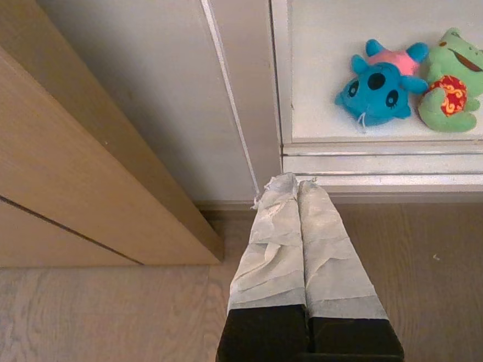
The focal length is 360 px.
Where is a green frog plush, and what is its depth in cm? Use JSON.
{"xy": [455, 65], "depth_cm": 66.6}
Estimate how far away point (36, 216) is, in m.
0.430
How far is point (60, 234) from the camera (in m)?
0.508
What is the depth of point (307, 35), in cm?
83.3
